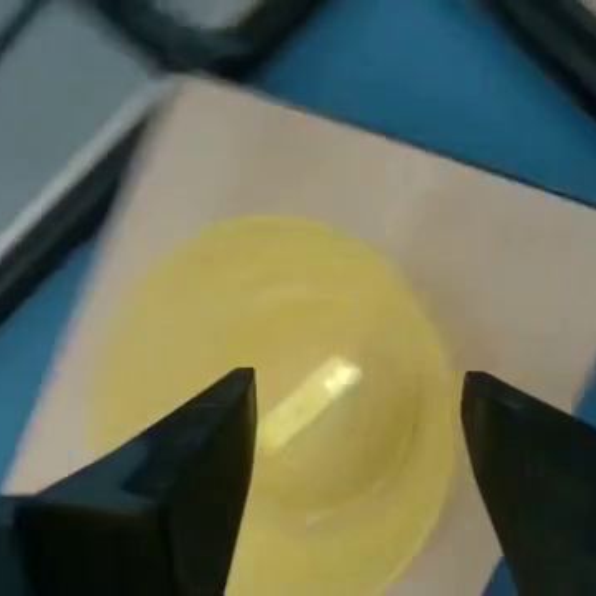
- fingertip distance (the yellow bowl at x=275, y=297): 4 in.
